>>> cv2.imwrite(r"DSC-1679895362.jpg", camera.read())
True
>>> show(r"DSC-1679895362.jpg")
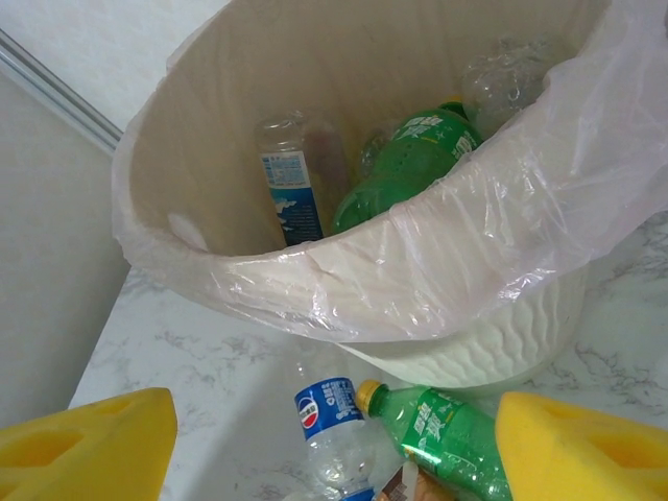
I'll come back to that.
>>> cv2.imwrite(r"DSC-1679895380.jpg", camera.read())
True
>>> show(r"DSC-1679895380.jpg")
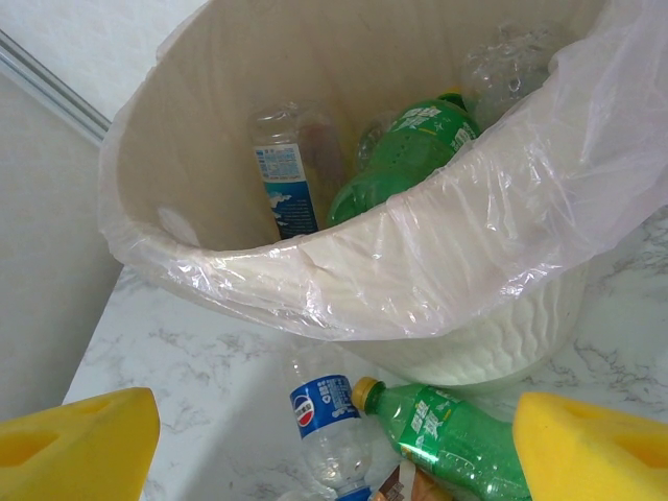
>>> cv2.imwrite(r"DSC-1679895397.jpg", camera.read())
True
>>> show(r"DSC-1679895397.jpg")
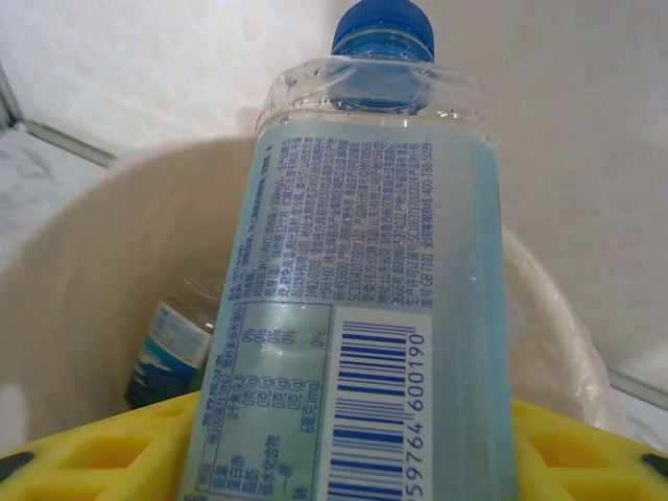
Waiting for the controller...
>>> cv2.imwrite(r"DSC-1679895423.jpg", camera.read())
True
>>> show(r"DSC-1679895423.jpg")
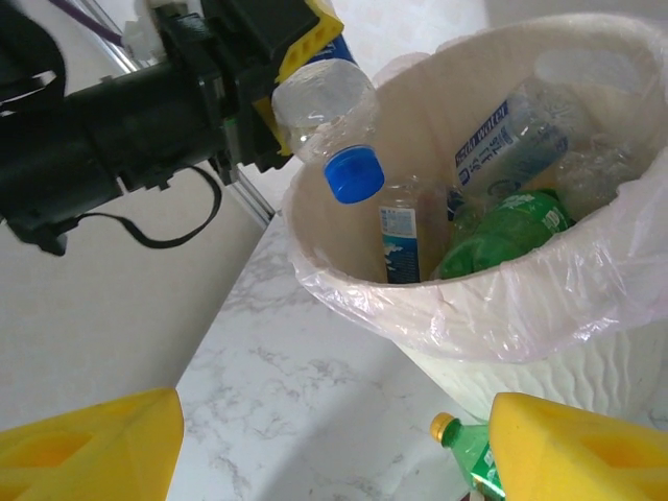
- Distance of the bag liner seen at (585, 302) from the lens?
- 18.4 centimeters
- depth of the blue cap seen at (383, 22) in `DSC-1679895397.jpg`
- 10.1 centimeters
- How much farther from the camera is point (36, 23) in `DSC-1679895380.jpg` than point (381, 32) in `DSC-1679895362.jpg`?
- 28.0 centimeters
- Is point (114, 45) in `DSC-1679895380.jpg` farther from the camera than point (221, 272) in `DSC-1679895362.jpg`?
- Yes
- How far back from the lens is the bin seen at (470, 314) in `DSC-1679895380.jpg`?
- 14.7 centimeters
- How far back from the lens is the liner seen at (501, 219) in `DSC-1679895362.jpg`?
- 12.2 centimeters
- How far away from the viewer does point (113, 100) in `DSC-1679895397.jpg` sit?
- 57.1 centimeters
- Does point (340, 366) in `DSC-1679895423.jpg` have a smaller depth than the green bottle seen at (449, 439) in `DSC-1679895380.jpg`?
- No
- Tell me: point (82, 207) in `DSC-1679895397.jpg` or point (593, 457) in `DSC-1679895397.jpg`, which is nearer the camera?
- Point (593, 457) in `DSC-1679895397.jpg`
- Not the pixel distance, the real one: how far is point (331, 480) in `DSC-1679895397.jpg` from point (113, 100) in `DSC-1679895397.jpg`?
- 65.1 centimeters
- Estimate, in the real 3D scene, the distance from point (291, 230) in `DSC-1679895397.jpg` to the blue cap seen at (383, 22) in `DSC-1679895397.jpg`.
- 6.5 centimeters
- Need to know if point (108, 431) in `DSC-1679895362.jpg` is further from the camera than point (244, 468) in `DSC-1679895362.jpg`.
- No
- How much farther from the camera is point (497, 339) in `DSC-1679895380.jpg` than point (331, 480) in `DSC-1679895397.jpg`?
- 18.2 centimeters
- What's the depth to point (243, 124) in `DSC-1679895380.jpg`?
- 31.6 centimeters
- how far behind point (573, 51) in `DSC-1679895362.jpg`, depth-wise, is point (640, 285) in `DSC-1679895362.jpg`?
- 12.8 centimeters
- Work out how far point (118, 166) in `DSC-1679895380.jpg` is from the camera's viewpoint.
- 21.7 centimeters
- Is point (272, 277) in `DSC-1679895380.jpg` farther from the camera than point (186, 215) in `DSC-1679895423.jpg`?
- No
